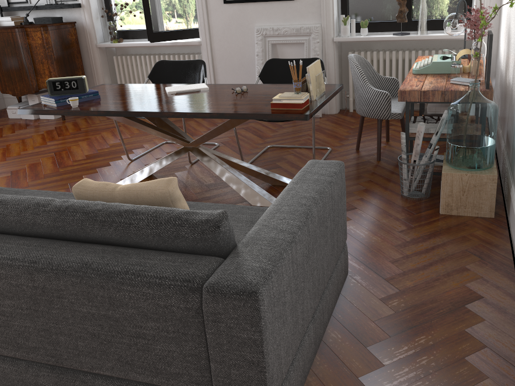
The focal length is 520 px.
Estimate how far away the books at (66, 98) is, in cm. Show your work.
Edge pixels: (41, 101), (99, 95)
Real size ≈ 45.0 cm
Size in the image = √((99 − 41)² + (101 − 95)²) = 58 px
Depth = focal length × real size ÷ size in the image = 520 × 45.0 ÷ 58 = 403.4 cm
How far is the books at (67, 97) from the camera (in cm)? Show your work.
Edge pixels: (41, 99), (98, 93)
Real size ≈ 43.9 cm
Size in the image = √((98 − 41)² + (99 − 93)²) = 57 px
Depth = focal length × real size ÷ size in the image = 520 × 43.9 ÷ 57 = 400.5 cm
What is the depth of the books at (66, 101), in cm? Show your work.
Edge pixels: (40, 99), (99, 98)
Real size ≈ 45.4 cm
Size in the image = √((99 − 40)² + (99 − 98)²) = 59 px
Depth = focal length × real size ÷ size in the image = 520 × 45.4 ÷ 59 = 400.1 cm
